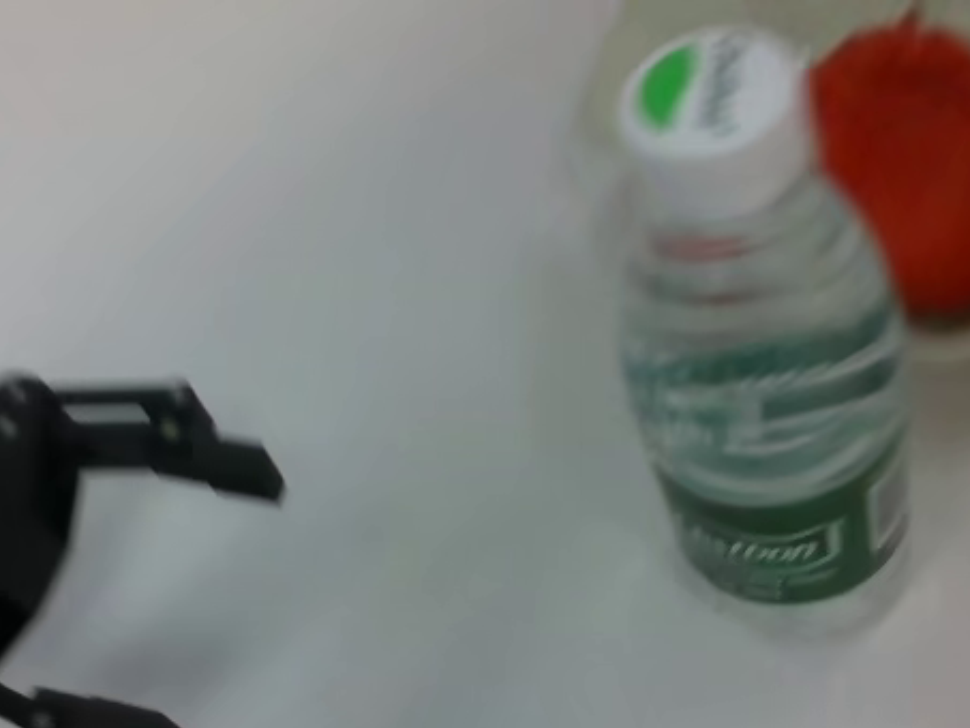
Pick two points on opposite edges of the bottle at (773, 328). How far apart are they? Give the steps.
Physical span: about 5.6 cm
Opposite edges: (625, 331), (901, 326)
Apparent span = sqrt((901 - 625)^2 + (331 - 326)^2) = 276 px
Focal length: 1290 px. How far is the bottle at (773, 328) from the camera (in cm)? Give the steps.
Distance = focal length * physical span / apparent span = 1290 * 5.6 / 276 = 26.2 cm
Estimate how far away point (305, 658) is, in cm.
40.2
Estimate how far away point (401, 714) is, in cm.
38.0
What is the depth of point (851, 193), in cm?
36.5
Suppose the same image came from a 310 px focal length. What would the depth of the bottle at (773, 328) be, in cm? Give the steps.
Distance = focal length * physical span / apparent span = 310 * 5.6 / 276 = 6.3 cm
